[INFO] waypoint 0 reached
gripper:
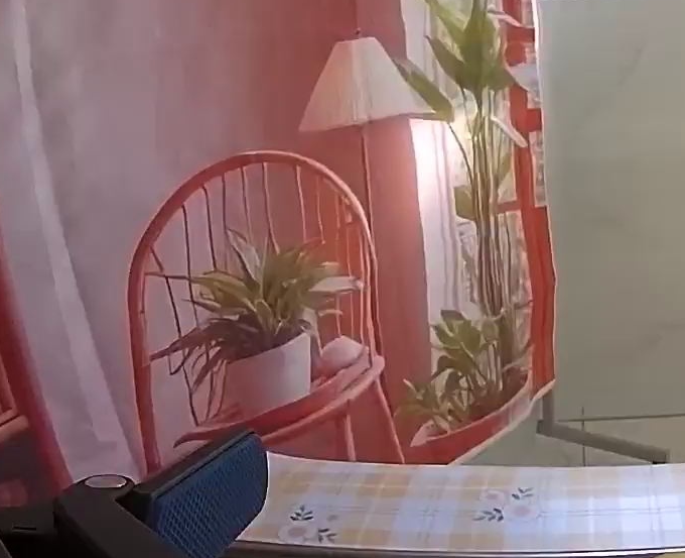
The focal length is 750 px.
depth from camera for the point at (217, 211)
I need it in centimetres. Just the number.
91

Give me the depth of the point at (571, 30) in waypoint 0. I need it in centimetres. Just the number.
146

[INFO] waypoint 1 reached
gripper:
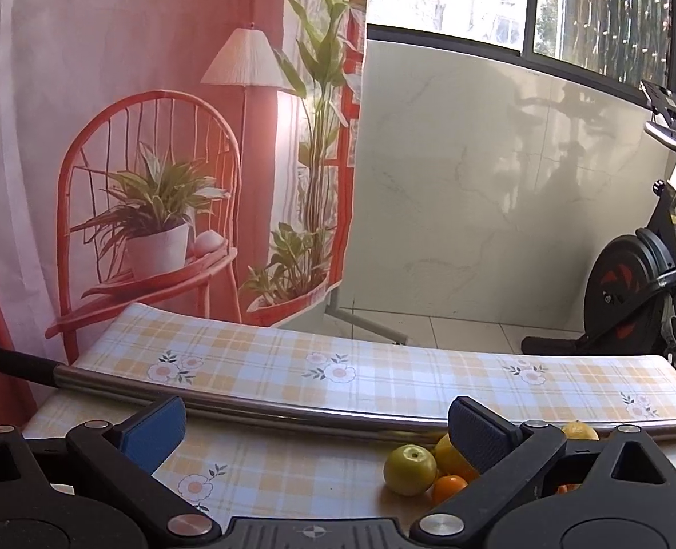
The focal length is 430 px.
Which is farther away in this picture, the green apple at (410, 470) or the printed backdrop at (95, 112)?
printed backdrop

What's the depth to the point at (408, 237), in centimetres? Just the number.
150

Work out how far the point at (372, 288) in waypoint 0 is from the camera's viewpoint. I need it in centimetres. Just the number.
112

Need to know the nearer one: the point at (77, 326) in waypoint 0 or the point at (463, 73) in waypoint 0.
point at (77, 326) in waypoint 0

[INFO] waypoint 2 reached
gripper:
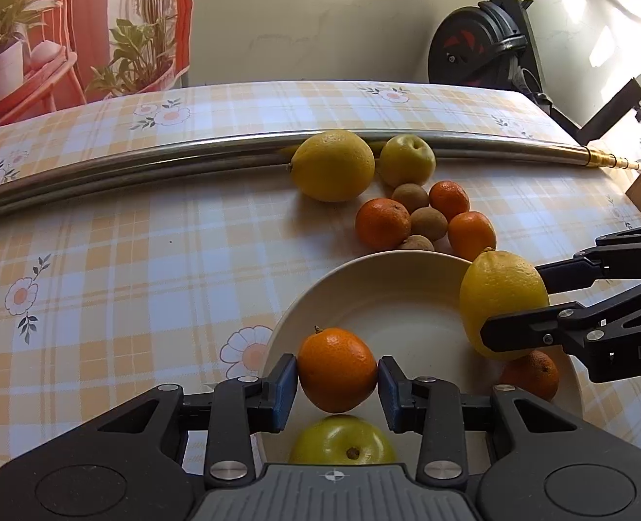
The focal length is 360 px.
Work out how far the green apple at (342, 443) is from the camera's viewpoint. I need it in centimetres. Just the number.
14

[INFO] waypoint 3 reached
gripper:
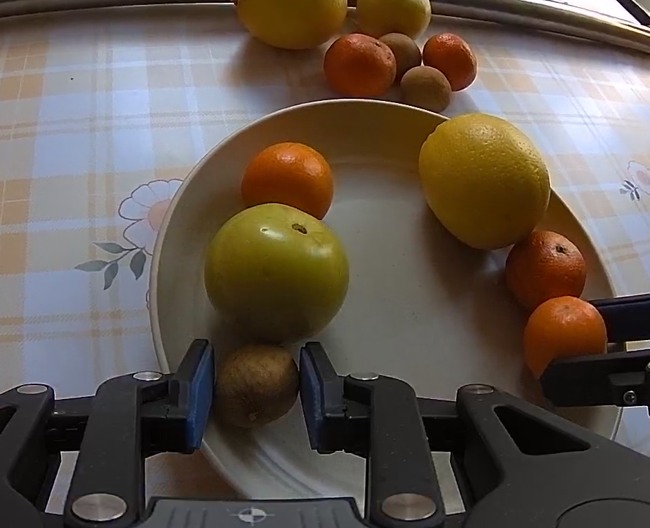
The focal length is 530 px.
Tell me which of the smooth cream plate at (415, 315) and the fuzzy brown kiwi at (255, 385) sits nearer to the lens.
fuzzy brown kiwi

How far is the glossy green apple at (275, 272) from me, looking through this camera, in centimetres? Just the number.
15

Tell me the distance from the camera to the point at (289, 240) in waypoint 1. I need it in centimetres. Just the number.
109

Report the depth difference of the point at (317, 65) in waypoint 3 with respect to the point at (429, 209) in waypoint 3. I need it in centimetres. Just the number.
5

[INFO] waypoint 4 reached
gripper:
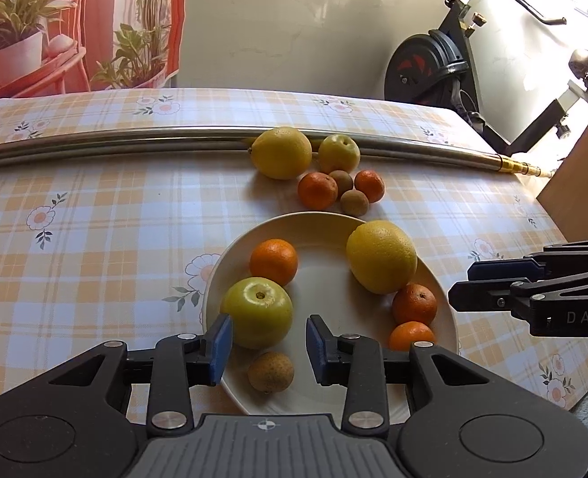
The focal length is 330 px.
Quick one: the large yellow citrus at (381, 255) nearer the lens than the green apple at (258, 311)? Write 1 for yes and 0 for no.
0

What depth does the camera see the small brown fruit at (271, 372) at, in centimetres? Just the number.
19

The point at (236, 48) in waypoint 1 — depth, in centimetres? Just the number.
73

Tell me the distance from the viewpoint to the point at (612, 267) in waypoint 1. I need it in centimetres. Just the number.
128

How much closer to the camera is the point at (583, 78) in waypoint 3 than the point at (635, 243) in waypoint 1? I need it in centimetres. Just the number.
79

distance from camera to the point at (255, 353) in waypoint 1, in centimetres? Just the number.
53

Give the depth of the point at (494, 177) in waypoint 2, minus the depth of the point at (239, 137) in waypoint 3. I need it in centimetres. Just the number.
14

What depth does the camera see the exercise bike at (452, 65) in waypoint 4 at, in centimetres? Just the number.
101

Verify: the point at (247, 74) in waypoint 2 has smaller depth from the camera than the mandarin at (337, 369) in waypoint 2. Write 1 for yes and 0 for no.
0

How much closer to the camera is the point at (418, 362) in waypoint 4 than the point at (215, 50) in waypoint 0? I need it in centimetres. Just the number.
79

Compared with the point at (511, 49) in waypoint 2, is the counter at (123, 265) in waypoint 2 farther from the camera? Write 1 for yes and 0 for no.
0

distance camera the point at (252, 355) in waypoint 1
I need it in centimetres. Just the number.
53

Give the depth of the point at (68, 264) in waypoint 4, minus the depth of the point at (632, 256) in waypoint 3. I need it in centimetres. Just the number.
-4

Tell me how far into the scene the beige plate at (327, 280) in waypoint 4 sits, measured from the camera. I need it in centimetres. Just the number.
28

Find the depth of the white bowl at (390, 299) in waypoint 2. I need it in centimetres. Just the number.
23

